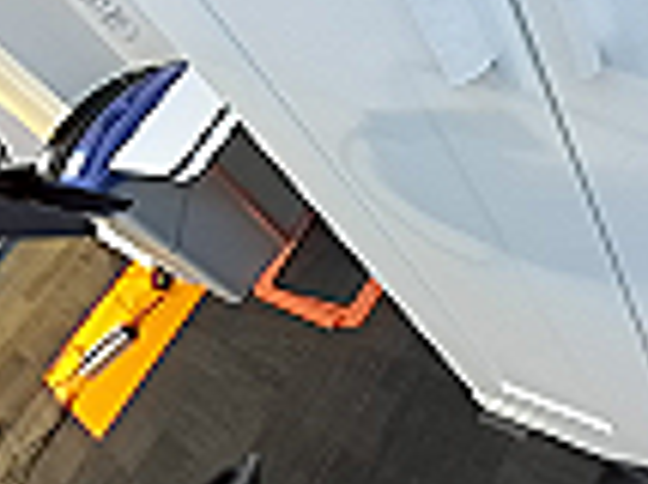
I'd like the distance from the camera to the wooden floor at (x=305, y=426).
The camera is 4.3 ft from the wooden floor at (x=305, y=426).
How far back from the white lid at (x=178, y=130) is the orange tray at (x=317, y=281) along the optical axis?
1.0 ft more distance.
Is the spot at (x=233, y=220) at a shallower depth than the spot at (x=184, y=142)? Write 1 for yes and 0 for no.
0
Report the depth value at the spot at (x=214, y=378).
I'd say 5.2 ft.
